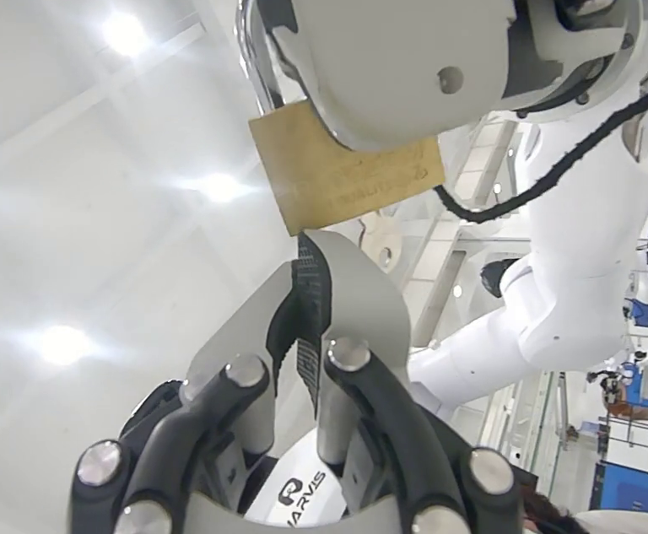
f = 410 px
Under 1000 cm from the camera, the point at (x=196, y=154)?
yes

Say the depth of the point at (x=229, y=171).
around 595 cm

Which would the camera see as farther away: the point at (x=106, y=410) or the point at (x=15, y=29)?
the point at (x=106, y=410)

